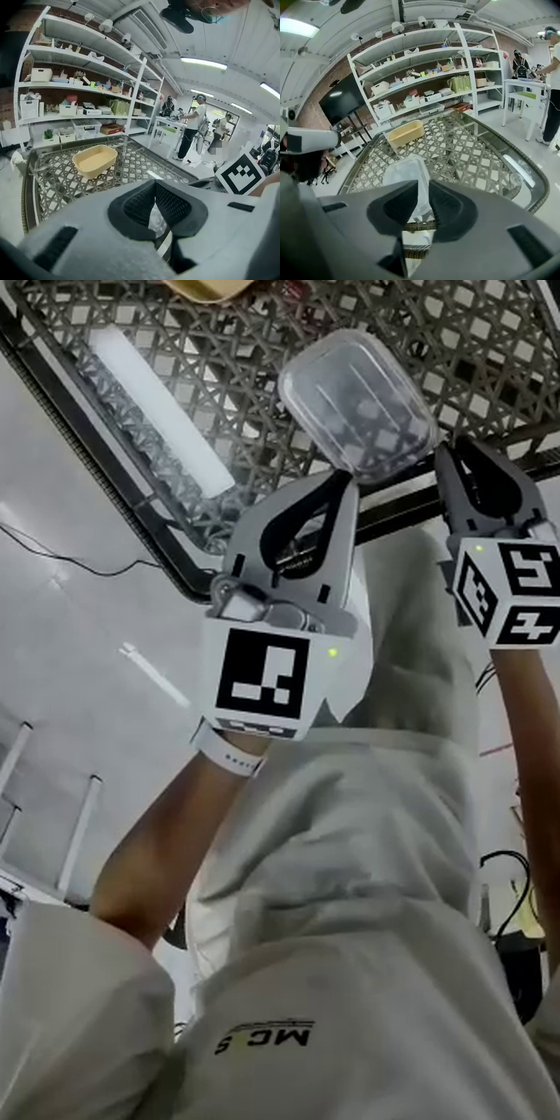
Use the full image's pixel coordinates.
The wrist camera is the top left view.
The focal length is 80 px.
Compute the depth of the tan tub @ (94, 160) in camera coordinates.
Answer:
Roughly 33 centimetres
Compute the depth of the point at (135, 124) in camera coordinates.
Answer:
Roughly 313 centimetres
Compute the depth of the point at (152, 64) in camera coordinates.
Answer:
Roughly 238 centimetres
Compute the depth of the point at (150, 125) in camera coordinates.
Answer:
Roughly 295 centimetres
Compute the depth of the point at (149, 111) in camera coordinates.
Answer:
Roughly 273 centimetres
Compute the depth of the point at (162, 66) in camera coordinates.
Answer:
Roughly 229 centimetres
